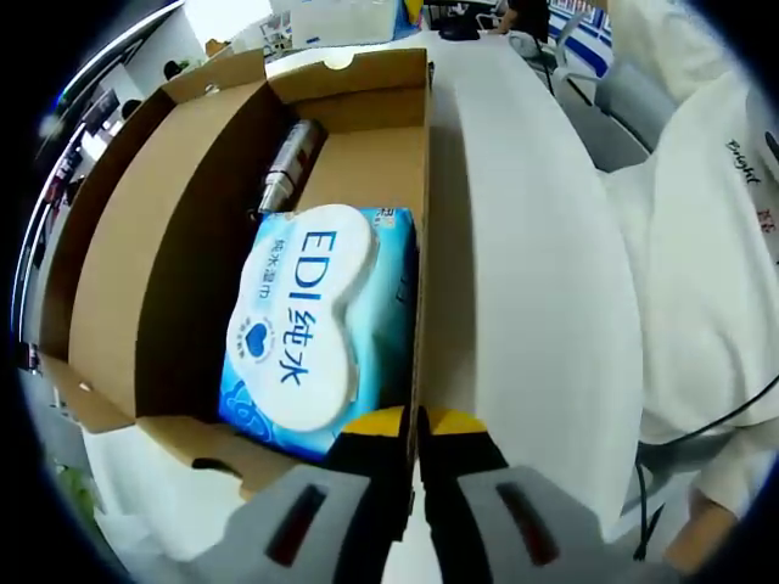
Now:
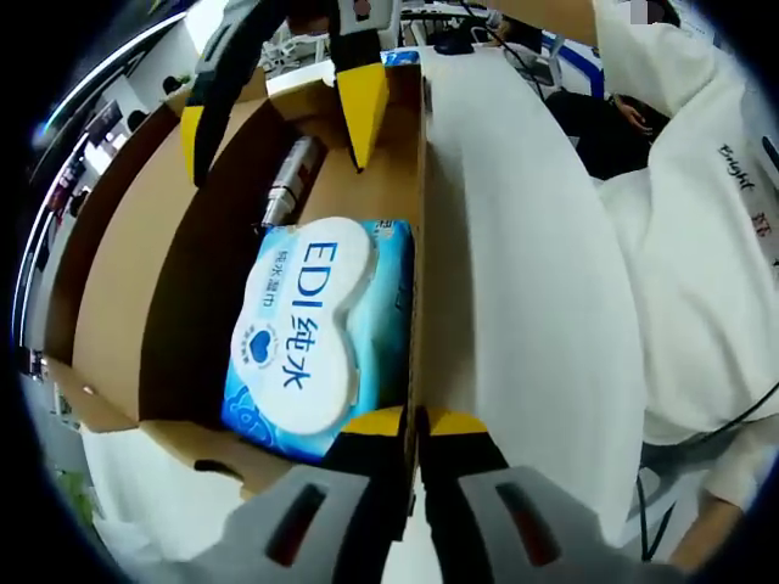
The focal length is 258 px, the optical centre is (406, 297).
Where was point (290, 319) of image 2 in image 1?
[287, 312]
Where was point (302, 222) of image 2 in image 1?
[300, 208]
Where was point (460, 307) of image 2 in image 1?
[461, 300]
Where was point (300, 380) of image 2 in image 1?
[297, 375]
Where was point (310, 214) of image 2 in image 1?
[309, 201]
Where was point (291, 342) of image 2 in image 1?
[288, 336]
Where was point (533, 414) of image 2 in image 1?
[533, 412]
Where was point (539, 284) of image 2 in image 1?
[543, 278]
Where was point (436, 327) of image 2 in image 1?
[436, 321]
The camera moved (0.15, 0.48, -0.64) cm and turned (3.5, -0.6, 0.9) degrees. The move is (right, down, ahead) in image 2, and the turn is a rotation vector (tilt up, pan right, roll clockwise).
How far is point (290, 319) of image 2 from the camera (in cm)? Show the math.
In image 1: (287, 312)
Lens distortion: too large to triangulate
Depth ≈ 11.4 cm
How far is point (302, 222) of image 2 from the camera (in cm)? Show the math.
In image 1: (300, 208)
Lens distortion: too large to triangulate
Depth ≈ 21.4 cm
